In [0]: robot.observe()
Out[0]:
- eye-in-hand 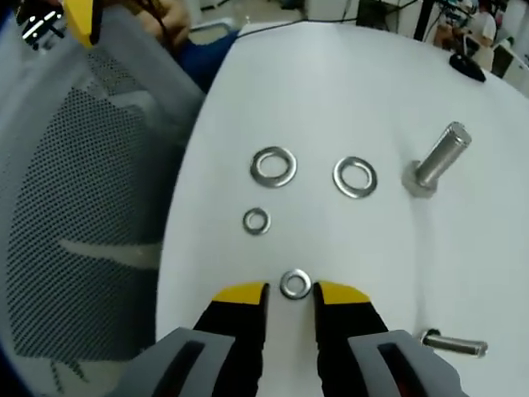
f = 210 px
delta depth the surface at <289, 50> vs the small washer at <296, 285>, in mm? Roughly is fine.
Approx. 124mm.
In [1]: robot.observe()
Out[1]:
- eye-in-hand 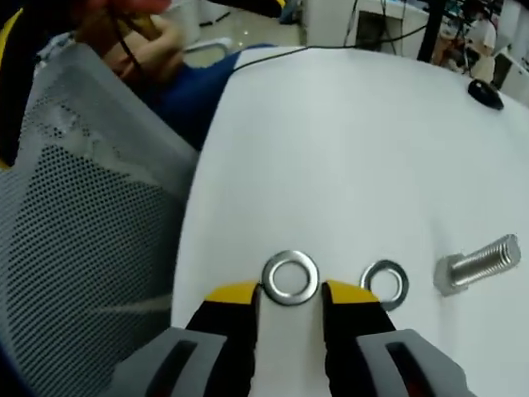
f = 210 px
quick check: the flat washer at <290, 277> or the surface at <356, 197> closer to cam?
The flat washer at <290, 277>.
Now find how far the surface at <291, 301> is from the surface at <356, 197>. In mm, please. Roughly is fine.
Approx. 88mm.
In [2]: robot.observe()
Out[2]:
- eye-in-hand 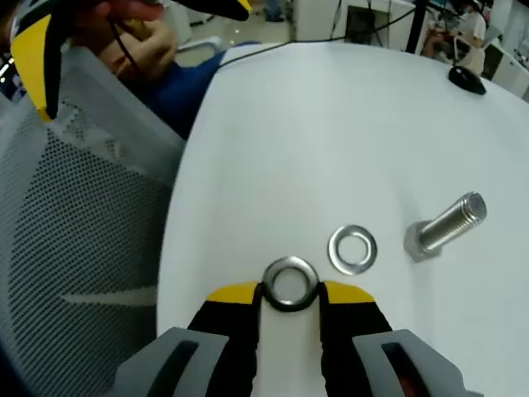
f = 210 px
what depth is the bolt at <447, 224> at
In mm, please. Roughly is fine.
Approx. 87mm.
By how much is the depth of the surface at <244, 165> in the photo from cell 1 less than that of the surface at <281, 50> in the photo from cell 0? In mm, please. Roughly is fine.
73mm.
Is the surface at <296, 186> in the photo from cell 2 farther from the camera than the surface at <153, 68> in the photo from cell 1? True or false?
False.
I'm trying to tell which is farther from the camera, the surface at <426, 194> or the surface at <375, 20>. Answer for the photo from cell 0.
The surface at <375, 20>.
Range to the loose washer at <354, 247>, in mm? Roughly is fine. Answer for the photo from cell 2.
Approx. 135mm.
